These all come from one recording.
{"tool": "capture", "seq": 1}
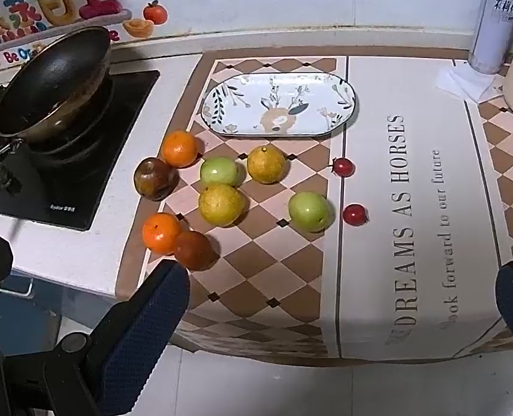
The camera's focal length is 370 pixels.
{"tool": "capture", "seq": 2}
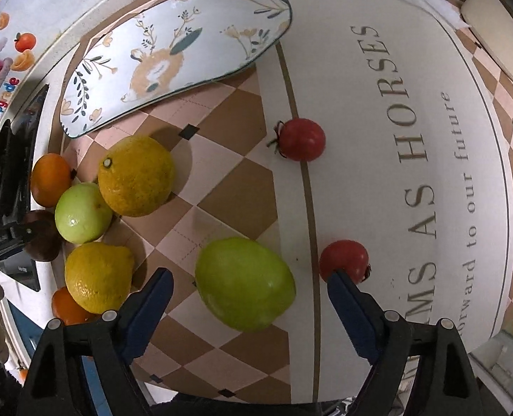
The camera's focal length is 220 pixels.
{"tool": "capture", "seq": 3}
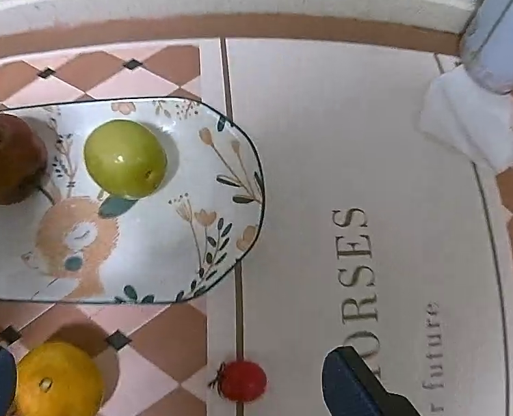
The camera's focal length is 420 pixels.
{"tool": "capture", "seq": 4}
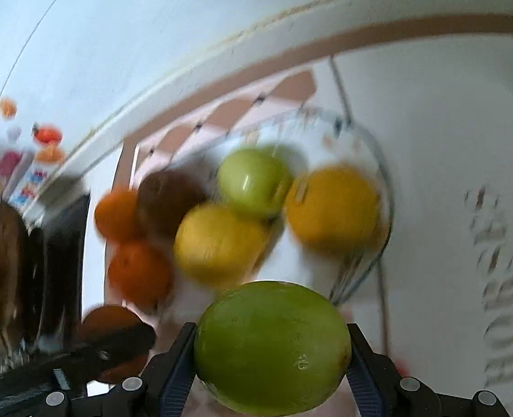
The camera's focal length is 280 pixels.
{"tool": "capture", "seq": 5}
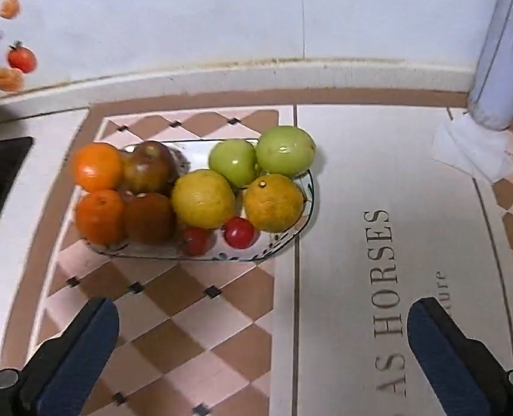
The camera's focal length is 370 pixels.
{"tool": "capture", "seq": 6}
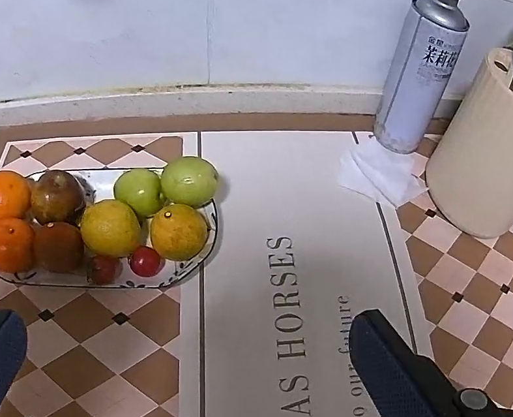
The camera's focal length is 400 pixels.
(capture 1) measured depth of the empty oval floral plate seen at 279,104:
25.9 in
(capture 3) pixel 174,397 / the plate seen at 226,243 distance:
4.4 in
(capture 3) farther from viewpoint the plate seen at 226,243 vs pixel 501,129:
Pixel 501,129
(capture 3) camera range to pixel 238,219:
11.6 in
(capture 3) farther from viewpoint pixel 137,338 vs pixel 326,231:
Pixel 326,231
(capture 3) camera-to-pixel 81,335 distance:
10.5 in
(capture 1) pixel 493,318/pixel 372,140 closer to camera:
Pixel 493,318
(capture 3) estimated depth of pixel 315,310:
11.6 in
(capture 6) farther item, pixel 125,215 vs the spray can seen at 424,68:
The spray can seen at 424,68
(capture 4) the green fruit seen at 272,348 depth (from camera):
3.1 in
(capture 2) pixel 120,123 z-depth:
7.0 in
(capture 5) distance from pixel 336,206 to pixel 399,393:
8.4 in
